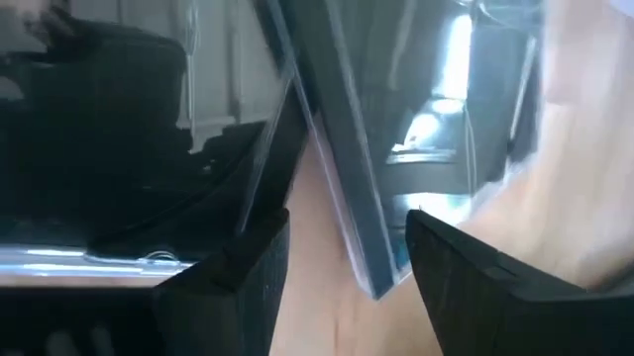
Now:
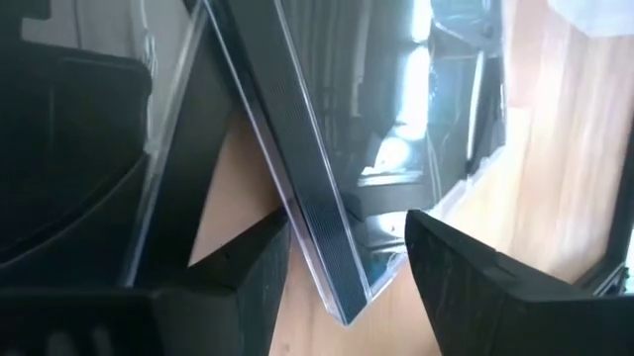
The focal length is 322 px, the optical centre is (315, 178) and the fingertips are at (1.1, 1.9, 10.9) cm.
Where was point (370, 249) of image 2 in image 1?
[397, 228]
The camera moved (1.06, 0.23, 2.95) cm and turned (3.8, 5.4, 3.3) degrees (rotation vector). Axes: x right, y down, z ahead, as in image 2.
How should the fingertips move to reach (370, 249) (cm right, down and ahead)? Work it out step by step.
Same point in image 1: (397, 228)
Lens distortion: small
With the camera's turn undone = (397, 228) rotated by (-3.8, -5.4, -3.3) degrees = (369, 245)
Shift in y = 245 - 249 = -4 px, too small to triangulate
Depth ≈ 12.6 cm
Right of the camera = (x - centre x) * depth / focal length = (370 - 315) * 12.6 / 322 = 2.2 cm
Down from the camera = (y - centre y) * depth / focal length = (249 - 178) * 12.6 / 322 = 2.8 cm
From the fingertips = (right, down, depth) - fingertips = (2.2, 2.8, 12.6) - (1.1, 1.9, 10.9) = (1.1, 0.9, 1.7) cm
Would the fingertips close on that exact spot? maybe
